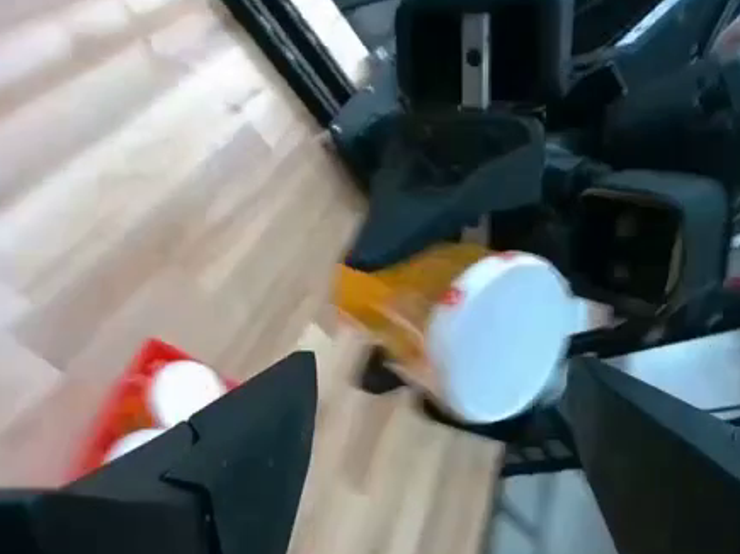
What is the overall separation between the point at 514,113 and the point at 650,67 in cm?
19.2

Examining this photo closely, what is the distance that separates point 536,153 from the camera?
18.5 centimetres

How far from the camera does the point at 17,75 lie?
38.8 cm

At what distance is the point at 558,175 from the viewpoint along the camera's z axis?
220mm

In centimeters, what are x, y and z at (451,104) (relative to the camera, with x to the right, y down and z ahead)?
(3.2, -6.7, 21.4)

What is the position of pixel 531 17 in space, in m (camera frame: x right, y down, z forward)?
(0.053, -0.086, 0.180)

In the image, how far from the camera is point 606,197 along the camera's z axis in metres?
0.213

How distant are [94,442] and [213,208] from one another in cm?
23.3

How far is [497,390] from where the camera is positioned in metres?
0.142

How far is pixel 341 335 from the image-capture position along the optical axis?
1.783 ft

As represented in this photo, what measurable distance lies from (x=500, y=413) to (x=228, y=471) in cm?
9.6

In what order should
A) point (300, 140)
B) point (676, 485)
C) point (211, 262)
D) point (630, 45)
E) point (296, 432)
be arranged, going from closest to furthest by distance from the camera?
point (676, 485)
point (296, 432)
point (630, 45)
point (211, 262)
point (300, 140)

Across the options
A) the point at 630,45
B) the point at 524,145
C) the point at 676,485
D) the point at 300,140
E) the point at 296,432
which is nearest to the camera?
the point at 676,485

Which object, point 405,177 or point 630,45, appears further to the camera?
point 630,45

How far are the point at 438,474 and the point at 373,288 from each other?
482 mm

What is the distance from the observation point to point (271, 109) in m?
0.570

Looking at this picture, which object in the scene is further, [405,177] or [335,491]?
[335,491]

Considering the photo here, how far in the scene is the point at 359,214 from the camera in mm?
627

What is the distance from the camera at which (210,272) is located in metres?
0.455

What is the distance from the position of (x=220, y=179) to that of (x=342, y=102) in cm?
21.7

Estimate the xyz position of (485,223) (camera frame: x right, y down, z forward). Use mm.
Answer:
(46, -21, 217)

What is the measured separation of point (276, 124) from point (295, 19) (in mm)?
136

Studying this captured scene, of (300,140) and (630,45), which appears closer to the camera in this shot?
(630,45)
